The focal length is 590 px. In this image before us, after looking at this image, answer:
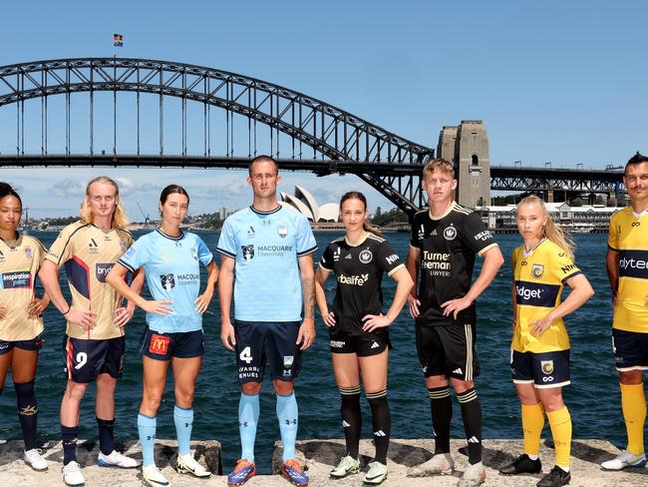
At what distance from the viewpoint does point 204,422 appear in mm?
8781

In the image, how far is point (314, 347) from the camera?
1460cm

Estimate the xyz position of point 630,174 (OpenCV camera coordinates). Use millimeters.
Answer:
(2391, -540, 4570)

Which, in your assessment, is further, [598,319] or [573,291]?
[598,319]

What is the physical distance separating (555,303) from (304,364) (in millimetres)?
8925

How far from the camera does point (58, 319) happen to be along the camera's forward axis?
19.5 metres

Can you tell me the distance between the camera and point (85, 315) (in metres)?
4.40

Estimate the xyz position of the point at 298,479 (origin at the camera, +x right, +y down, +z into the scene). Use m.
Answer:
(-0.18, 1.68, 4.17)

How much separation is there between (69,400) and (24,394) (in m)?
0.61

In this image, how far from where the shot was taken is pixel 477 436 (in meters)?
4.26

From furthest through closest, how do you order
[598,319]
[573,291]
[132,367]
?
[598,319]
[132,367]
[573,291]

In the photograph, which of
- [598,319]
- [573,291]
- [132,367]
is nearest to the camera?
[573,291]

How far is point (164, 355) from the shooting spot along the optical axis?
434 cm

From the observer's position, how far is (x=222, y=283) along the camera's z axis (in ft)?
14.4

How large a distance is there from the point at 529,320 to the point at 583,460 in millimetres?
1349

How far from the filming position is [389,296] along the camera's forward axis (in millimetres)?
26578

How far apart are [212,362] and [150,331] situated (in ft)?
28.6

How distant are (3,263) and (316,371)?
827cm

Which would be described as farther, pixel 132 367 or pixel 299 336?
pixel 132 367

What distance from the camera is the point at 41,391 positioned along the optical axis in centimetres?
1038

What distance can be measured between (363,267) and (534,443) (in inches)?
73.1

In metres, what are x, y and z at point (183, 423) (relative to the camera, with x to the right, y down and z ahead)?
(-1.06, 1.37, 4.45)

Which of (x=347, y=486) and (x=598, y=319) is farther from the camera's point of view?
(x=598, y=319)
